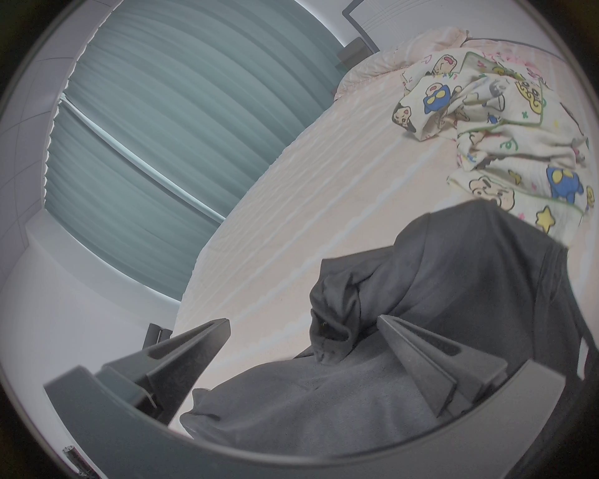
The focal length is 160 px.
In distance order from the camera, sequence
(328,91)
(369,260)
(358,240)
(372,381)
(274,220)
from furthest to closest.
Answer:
1. (328,91)
2. (274,220)
3. (358,240)
4. (369,260)
5. (372,381)

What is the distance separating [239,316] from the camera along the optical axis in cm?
29.6

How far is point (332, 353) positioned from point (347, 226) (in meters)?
0.16

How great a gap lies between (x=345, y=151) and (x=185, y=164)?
51.87 inches

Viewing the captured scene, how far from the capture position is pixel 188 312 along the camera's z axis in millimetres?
615

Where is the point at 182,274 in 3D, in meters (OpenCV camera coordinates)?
(-1.439, 0.430, 1.701)

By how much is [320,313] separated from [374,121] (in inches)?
17.14

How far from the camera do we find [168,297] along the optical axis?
73.02 inches

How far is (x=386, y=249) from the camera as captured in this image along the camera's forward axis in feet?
0.51

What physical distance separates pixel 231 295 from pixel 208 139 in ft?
4.02

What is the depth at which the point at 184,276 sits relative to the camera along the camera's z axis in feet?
5.64

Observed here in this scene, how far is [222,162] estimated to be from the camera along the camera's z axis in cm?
114.0

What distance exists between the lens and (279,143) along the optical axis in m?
1.16

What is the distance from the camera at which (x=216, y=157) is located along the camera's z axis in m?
1.11

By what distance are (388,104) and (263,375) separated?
24.29 inches

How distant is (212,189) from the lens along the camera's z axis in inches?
48.97

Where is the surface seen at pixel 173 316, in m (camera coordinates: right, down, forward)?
(-1.733, 1.061, 1.749)

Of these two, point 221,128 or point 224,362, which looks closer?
point 224,362

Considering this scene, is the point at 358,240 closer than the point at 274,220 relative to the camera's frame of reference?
Yes

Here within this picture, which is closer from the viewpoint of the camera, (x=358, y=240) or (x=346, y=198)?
(x=358, y=240)

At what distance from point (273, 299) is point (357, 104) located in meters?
0.69

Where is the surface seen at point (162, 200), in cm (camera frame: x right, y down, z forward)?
(-122.9, -35.9, 116.7)

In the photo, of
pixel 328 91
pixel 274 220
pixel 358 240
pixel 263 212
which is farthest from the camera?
pixel 328 91
